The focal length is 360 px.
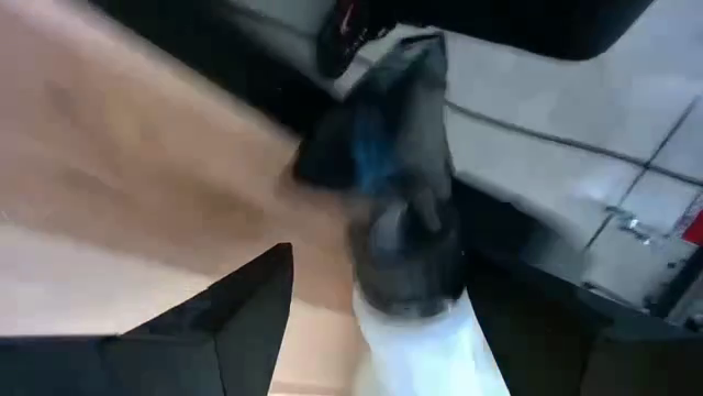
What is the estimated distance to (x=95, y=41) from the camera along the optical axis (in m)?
0.082

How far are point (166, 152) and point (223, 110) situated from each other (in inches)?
0.77

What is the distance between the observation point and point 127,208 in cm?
10.0

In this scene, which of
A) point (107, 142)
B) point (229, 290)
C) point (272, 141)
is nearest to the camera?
point (229, 290)

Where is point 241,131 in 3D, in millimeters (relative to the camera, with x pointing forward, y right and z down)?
(107, -33, -21)

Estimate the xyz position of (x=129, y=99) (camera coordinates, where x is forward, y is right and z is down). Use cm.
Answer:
(9.0, -5.6, -2.5)

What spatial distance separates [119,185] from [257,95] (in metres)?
0.045

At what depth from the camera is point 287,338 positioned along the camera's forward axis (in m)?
0.151

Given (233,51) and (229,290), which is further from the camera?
(233,51)

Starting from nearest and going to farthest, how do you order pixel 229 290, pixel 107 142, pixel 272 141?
pixel 229 290 → pixel 107 142 → pixel 272 141

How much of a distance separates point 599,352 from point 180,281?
11.3 cm

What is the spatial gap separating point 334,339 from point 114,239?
103 mm

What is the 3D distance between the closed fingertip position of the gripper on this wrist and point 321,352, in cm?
8.0

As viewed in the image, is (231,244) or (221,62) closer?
(221,62)

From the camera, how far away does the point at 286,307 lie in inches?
3.62

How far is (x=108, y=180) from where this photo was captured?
0.313 feet

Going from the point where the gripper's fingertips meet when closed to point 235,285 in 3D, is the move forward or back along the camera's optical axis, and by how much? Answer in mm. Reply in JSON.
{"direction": "back", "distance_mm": 35}

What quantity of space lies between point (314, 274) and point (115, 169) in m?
0.079

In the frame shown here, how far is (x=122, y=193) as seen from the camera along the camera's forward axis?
98 mm

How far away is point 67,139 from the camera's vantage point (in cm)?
8.7

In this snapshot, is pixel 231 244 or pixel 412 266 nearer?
pixel 412 266

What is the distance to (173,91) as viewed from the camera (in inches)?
3.71

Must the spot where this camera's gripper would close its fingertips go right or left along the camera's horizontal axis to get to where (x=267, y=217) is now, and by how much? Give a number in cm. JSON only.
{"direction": "left", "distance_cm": 3.9}

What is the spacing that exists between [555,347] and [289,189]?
0.087 metres

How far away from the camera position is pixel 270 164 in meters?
0.116

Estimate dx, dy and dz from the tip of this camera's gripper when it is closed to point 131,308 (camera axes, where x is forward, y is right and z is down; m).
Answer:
(0.003, -0.080, 0.016)

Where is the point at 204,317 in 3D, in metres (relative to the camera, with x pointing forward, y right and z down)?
(0.061, -0.025, 0.020)
